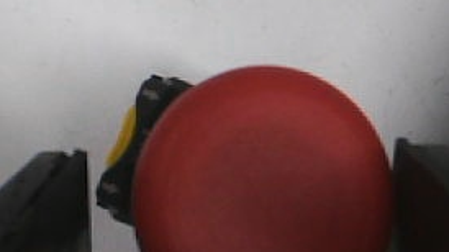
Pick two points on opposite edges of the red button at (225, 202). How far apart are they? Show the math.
Actual size ≈ 3.8 cm
Endpoints: (133, 202), (390, 202)
Size in pixels = 390 - 133 = 257 px
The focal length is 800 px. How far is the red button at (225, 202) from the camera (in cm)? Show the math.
Distance from the camera = focal length * actual size / size in pixels = 800 * 3.8 / 257 = 11.8 cm
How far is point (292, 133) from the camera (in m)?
0.12
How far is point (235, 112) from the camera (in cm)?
11.6
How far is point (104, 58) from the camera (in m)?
0.18
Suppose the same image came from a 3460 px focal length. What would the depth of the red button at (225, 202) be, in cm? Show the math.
Distance from the camera = focal length * actual size / size in pixels = 3460 * 3.8 / 257 = 51.2 cm
